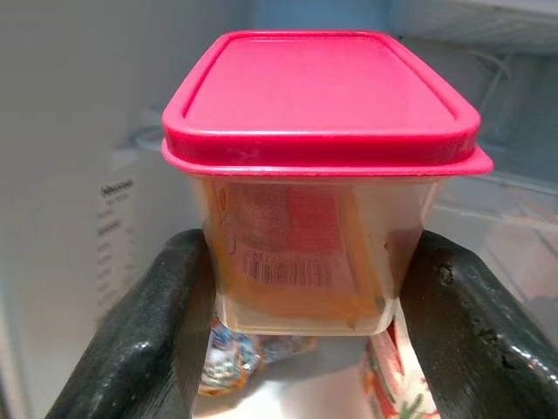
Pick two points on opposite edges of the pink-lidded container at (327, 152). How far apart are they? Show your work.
True size ≈ 9.9 cm
Edges: (327, 31), (327, 334)
Size in pixels = 334 - 31 = 303 px
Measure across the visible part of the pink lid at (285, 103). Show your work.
True size ≈ 6.0 cm
Edges: (169, 103), (467, 103)
Size in pixels = 467 - 169 = 298 px
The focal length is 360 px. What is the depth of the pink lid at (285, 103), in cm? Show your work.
Distance from the camera = focal length × true size / size in pixels = 360 × 6.0 / 298 = 7.2 cm
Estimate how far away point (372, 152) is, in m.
0.061
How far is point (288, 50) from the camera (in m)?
0.108
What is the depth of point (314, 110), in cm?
7.0
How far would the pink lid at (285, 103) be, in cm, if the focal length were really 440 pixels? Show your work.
Distance from the camera = focal length × true size / size in pixels = 440 × 6.0 / 298 = 8.9 cm
